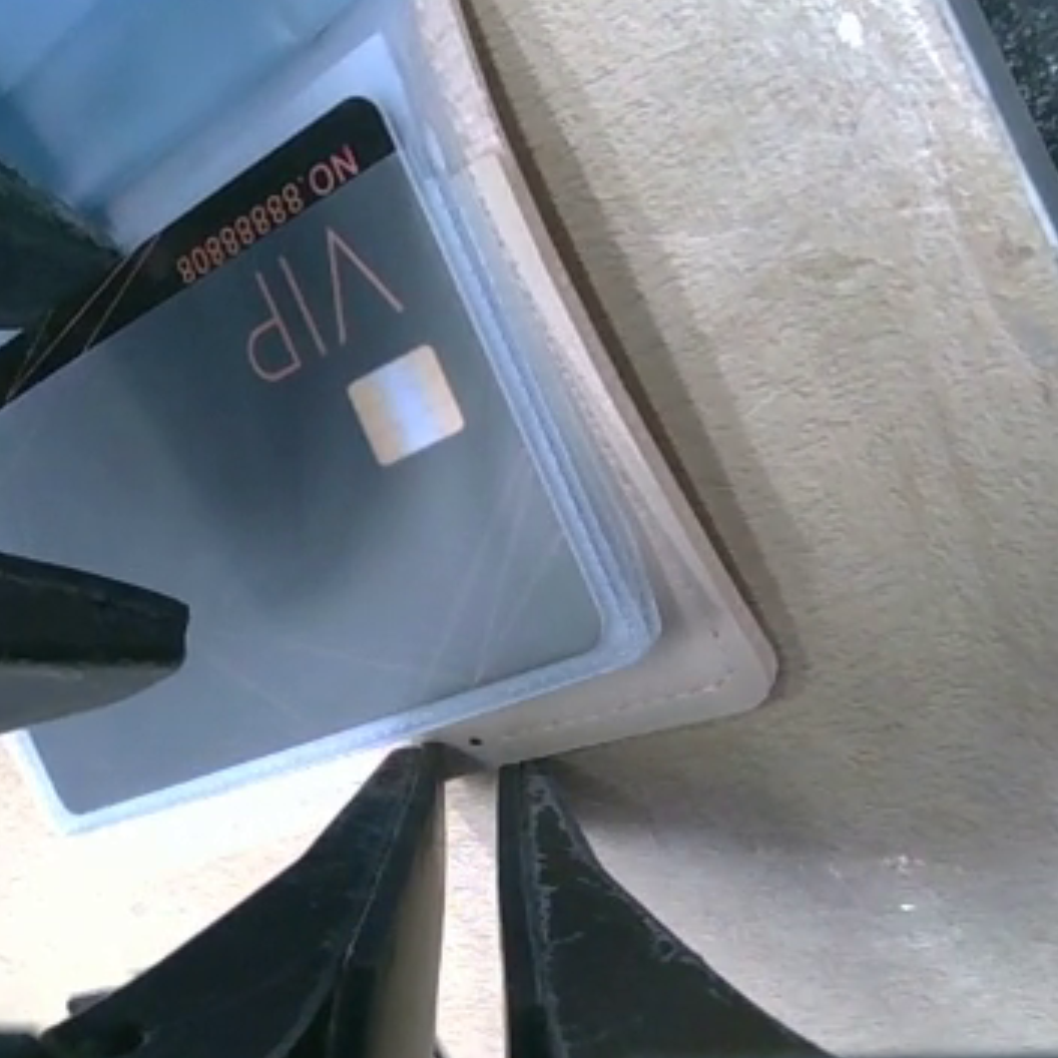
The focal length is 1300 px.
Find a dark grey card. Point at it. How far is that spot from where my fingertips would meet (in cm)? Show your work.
Where the fingertips would meet: pixel (467, 780), depth ~ 14.8 cm
Dark grey card: pixel (266, 458), depth ~ 13.2 cm
Ahead = object depth - fingertip depth = 13.2 - 14.8 = -1.6 cm
Right of the fingertips ~ -2.0 cm
Down from the fingertips ~ -3.5 cm
Total distance = sqrt(ahead**2 + right**2 + down**2) = sqrt((-1.6)**2 + (-2.0)**2 + (-3.5)**2) = 4.3 cm
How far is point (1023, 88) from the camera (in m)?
0.117
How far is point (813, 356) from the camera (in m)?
0.117
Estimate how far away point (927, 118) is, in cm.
10.6
